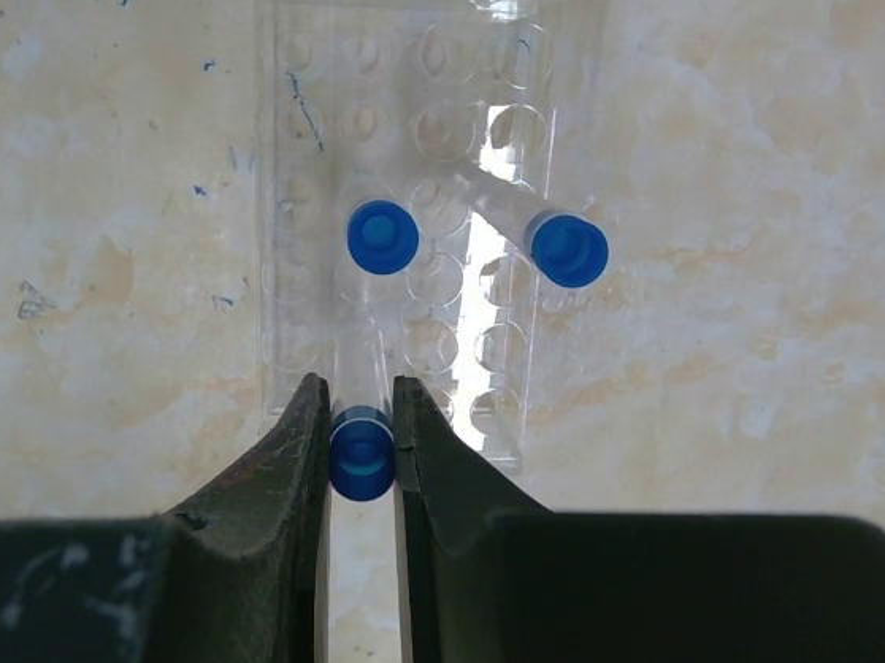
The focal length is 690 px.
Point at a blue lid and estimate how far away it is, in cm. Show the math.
Position in the image: (570, 248)
Edge pixels: (537, 217), (597, 276)
Apparent span = √((597 - 537)² + (276 - 217)²) = 84 px
Physical span ≈ 1.6 cm
Depth = focal length · physical span / apparent span = 690 · 1.6 / 84 = 13.1 cm
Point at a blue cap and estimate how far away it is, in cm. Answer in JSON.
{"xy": [383, 232], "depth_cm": 11.9}
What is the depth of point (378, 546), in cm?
24.1
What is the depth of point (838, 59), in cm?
20.8
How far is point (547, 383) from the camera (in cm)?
22.9
